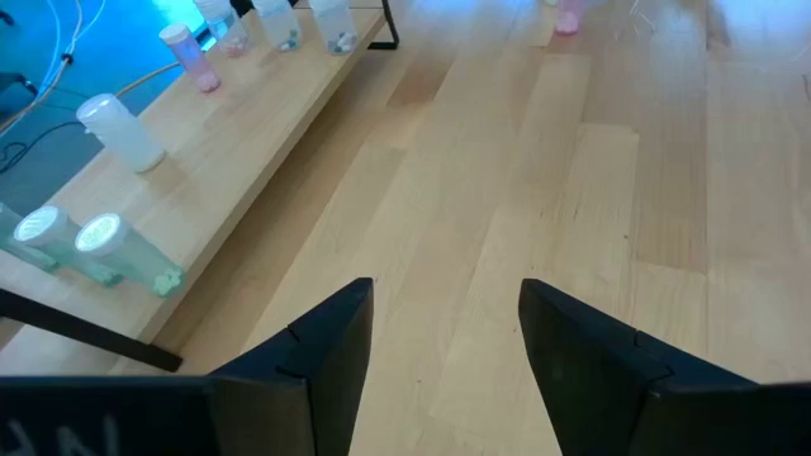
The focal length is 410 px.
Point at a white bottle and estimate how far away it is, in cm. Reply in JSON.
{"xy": [105, 115], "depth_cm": 32.5}
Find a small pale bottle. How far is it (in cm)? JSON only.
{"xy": [110, 241], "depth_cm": 22.9}
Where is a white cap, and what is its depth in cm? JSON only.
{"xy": [43, 226], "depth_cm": 24.7}
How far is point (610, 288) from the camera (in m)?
0.263
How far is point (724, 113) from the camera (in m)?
0.328
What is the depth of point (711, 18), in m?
0.400
